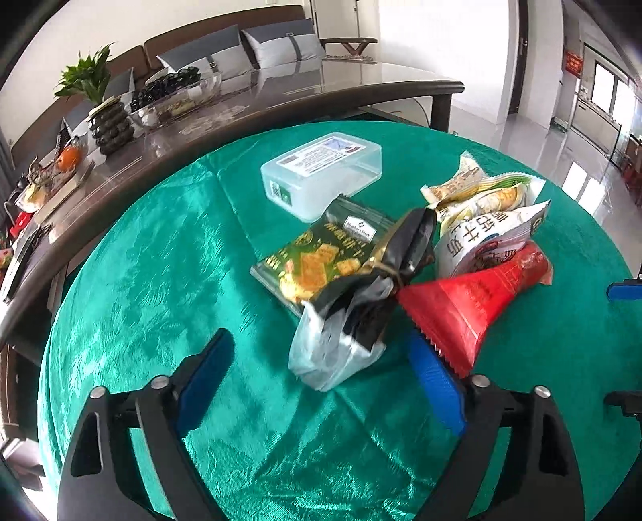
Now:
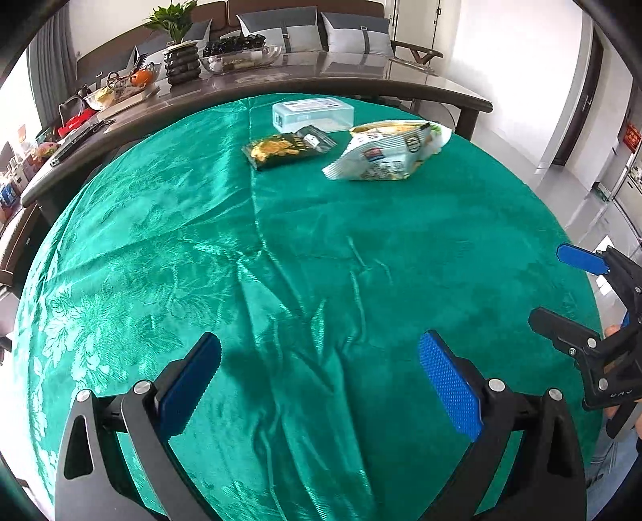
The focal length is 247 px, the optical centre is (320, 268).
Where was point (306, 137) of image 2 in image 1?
[348, 223]
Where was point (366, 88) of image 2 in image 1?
[341, 102]
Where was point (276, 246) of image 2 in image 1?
[421, 461]
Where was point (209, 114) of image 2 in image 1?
[161, 193]
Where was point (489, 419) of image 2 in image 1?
on the gripper
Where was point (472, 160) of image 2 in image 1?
hidden
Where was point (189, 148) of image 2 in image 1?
[158, 272]
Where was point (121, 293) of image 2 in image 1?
out of view
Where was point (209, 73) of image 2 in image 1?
[144, 130]
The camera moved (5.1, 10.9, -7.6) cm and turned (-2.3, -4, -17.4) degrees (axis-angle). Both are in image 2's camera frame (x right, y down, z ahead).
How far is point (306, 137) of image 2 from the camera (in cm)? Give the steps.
Match in image 1: (348, 223)
Lens distortion: too large to triangulate
Depth ≈ 23.0 cm
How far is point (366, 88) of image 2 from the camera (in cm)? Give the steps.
Match in image 1: (341, 102)
Lens distortion: too large to triangulate
Depth ≈ 39.5 cm
